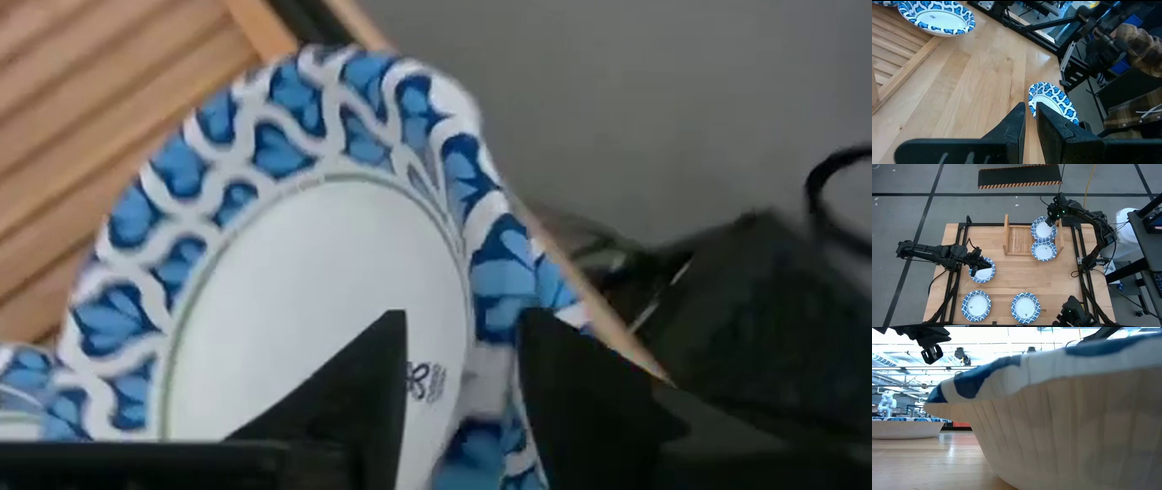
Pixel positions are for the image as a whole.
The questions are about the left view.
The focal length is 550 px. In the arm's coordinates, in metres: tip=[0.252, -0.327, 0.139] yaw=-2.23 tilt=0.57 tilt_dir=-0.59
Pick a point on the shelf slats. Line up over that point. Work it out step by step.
Shelf slats: at (16, 82)
Where the gripper would land: (445, 341)
Offset right in the picture ≈ -0.215 m
Offset up in the picture ≈ 0.126 m
Picture right, in the arm's axes = (cos(yaw), sin(yaw)) = (cos(-2.23), sin(-2.23)) = (-0.612, -0.790)
Picture up, in the arm's axes = (-sin(yaw), cos(yaw)) = (0.790, -0.612)
Move = offset right × picture right + offset up × picture up = -0.215 × (-0.612, -0.790) + 0.126 × (0.790, -0.612) = (0.231, 0.093) m
Goal = tip + move = (0.252, -0.327) + (0.231, 0.093) = (0.483, -0.234) m
Distance to move = √(0.231² + 0.093²) = 0.249 m
Lined up before moving (within 0.02 m)? 0.249 ≥ 0.02, so no
